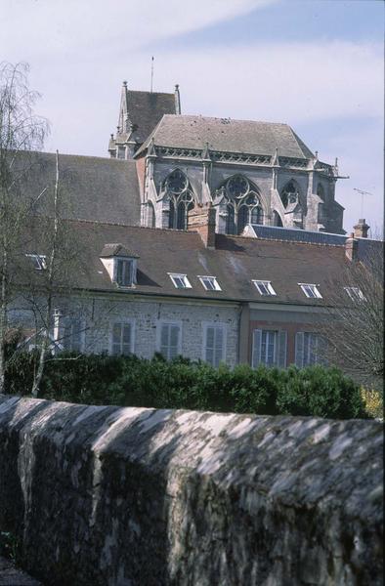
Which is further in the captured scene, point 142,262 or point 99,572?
point 142,262

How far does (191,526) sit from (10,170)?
119 feet

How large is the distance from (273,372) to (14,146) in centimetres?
1121

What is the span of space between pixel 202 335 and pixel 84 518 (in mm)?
43463

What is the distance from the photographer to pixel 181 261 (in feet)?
173

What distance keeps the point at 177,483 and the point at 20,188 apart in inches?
1465

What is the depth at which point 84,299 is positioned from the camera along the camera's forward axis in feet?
147

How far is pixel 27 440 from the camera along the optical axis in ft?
25.7

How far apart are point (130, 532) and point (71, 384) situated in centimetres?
3284

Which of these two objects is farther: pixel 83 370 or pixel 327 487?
pixel 83 370

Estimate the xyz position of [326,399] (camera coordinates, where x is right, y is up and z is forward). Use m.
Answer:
(4.18, -3.33, 38.81)

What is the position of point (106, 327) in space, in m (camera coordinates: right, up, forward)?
(-3.17, -1.27, 45.72)

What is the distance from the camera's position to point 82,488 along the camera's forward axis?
257 inches

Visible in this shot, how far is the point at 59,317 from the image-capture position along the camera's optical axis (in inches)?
1672

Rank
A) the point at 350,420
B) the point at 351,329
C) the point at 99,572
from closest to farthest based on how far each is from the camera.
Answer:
1. the point at 350,420
2. the point at 99,572
3. the point at 351,329

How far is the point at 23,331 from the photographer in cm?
4203

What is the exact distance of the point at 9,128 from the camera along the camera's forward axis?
134 ft

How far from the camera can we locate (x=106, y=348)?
4853 cm

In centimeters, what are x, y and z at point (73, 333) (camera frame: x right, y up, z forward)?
(-400, -136, 4200)

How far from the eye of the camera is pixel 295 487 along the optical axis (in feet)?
13.7

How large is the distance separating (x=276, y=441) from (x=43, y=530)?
9.82 feet

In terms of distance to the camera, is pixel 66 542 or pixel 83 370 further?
pixel 83 370

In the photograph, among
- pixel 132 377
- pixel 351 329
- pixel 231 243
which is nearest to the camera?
pixel 132 377
